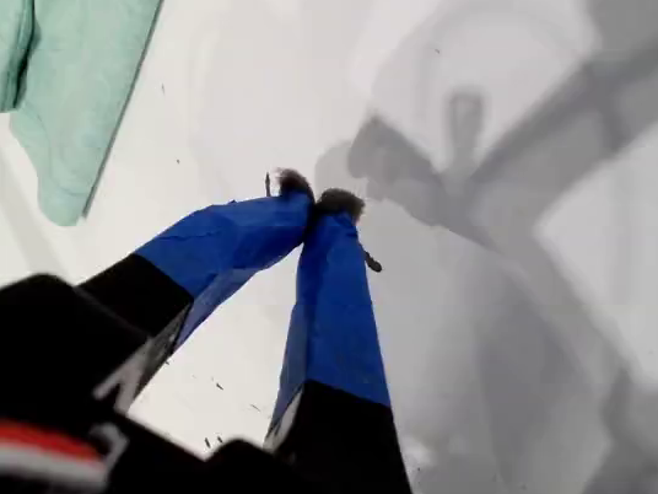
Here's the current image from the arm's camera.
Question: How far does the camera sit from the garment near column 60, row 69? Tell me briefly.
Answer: 27.3 centimetres.

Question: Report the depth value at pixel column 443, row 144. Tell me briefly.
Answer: Around 17.3 centimetres.

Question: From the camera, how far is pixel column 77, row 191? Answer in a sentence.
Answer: It's 29.6 centimetres away.

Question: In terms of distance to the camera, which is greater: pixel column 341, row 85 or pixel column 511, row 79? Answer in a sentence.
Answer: Pixel column 341, row 85 is further away.

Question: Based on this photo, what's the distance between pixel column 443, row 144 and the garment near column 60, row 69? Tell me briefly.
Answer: Estimated: 19.1 centimetres.

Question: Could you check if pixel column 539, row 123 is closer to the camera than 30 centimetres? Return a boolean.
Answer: true

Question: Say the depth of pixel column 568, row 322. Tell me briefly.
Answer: Estimated at 16.4 centimetres.

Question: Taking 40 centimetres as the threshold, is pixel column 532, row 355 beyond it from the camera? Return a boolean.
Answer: false

